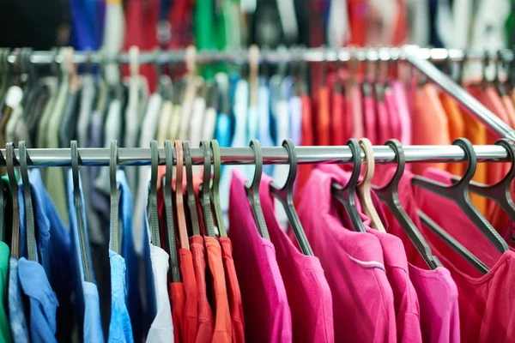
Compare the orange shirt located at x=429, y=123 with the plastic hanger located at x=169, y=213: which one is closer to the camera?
The plastic hanger is closest.
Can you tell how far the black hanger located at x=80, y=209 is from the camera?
I'd say 939 mm.
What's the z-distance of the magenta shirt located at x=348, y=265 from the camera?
Estimated at 916 mm.
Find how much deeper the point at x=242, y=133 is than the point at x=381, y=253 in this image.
Close to 451 mm.
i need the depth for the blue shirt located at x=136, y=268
Somewhere near 1052 mm.
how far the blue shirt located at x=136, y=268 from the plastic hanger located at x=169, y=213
It's about 160 mm.
